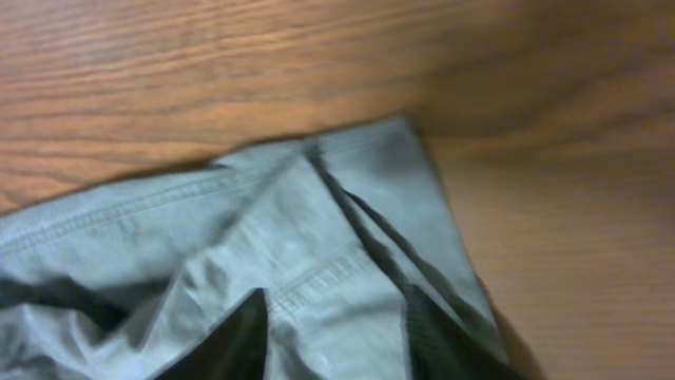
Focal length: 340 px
The depth of the point at (176, 296) is 19.6 cm.
In terms of distance to the camera, between the point at (95, 131) and the point at (594, 345) the larger belongs to the point at (95, 131).
The camera is separated from the point at (308, 334) by 19.3 cm.
